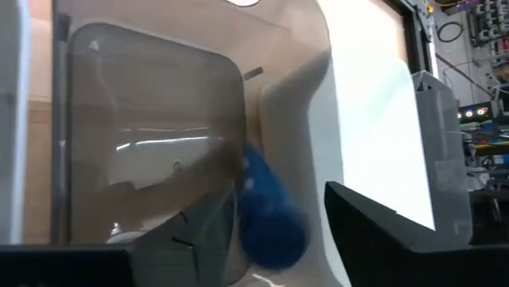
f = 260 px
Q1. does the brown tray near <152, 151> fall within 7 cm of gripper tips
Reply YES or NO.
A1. NO

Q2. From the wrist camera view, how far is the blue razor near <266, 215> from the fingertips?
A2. Approx. 1.3 cm

